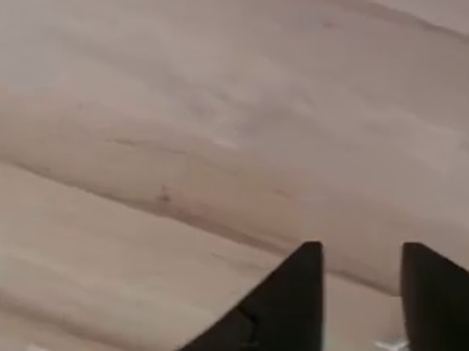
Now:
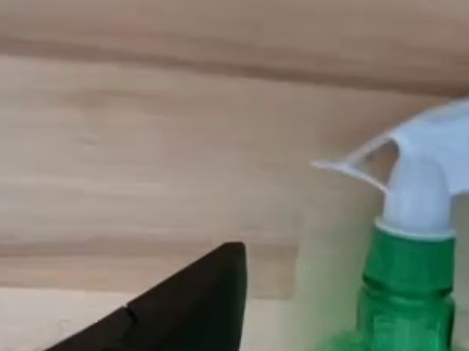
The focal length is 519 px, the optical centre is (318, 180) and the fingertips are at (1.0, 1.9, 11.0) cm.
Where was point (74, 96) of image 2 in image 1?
[237, 264]
